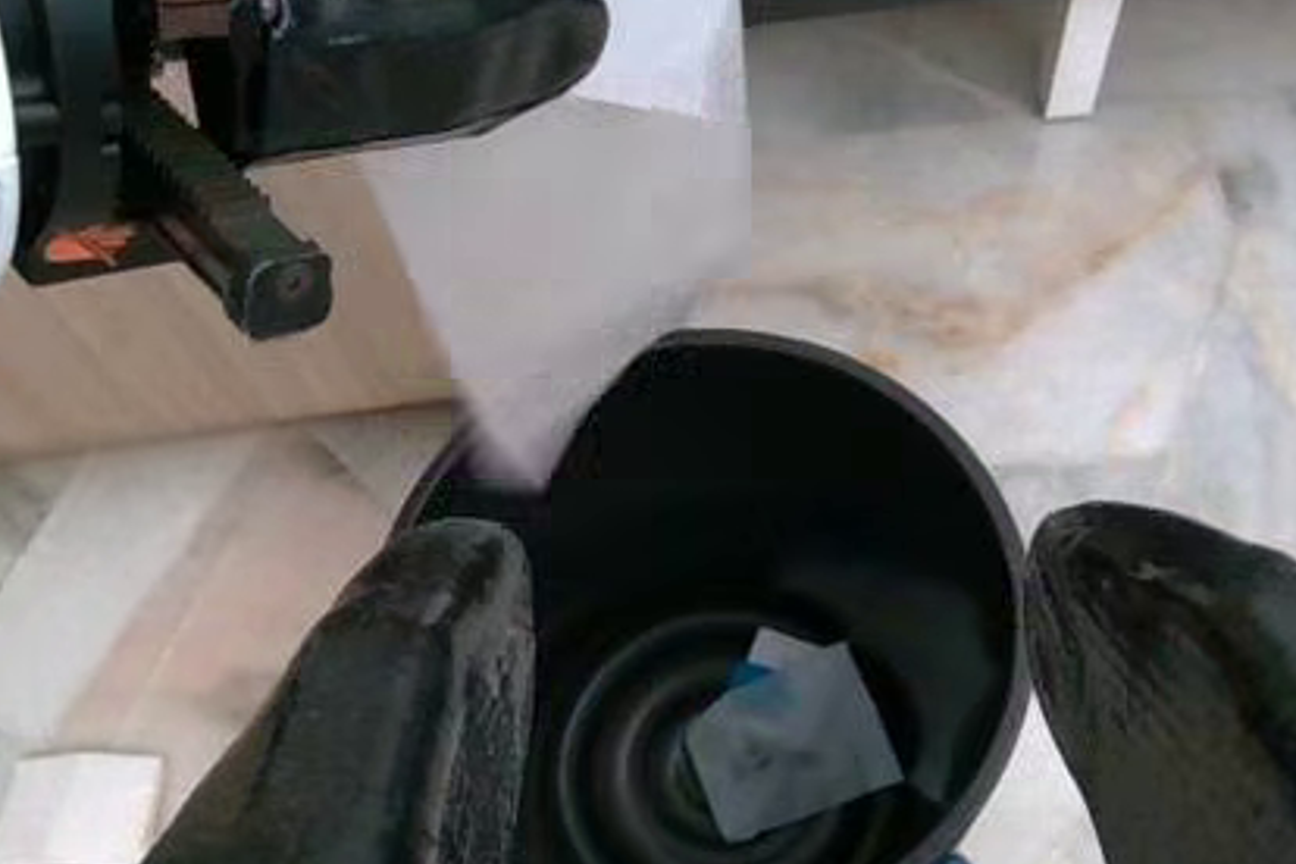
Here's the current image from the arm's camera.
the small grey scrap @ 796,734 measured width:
4.6 in
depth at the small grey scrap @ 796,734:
30.8 in
